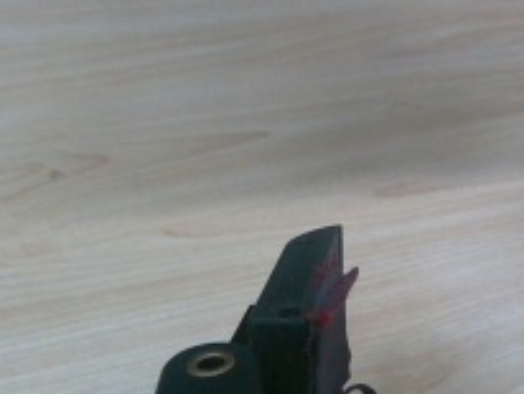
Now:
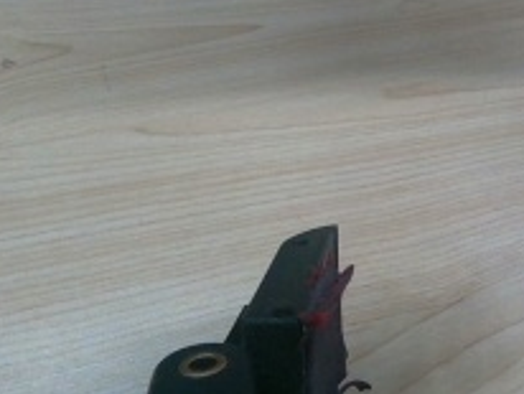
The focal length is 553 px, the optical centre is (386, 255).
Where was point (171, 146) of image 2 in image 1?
[195, 246]
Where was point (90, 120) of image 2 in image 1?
[125, 224]
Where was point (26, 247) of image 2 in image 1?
[75, 340]
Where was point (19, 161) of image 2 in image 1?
[67, 263]
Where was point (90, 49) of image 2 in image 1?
[124, 159]
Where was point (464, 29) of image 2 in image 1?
[445, 130]
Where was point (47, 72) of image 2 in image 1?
[88, 181]
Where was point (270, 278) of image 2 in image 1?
on the gripper
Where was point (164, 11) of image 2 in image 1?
[186, 121]
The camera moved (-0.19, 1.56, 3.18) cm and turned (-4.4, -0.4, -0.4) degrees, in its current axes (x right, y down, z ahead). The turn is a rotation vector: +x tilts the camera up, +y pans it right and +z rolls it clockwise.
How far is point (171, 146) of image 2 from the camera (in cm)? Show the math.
In image 1: (195, 246)
Lens distortion: small
With the camera's turn undone = (195, 246) rotated by (4.4, 0.4, 0.4) degrees = (199, 202)
Parallax in y = 202 - 146 = 56 px
Pixels from centre = 202 - 255 = -53 px
Depth = (focal length * move down - pixels from centre * move ahead) / parallax = (553 * 1.56 - (-53) * 3.18) / 56 = (862.68 - (-168.54)) / 56 = 1031.22 / 56 = 18.4 cm
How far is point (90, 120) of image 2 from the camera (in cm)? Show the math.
In image 1: (125, 224)
Lens distortion: small
With the camera's turn undone = (125, 224) rotated by (4.4, 0.4, 0.4) degrees = (128, 179)
Parallax in y = 179 - 120 = 59 px
Pixels from centre = 179 - 255 = -76 px
Depth = (focal length * move down - pixels from centre * move ahead) / parallax = (553 * 1.56 - (-76) * 3.18) / 59 = (862.68 - (-241.68)) / 59 = 1104.36 / 59 = 18.7 cm
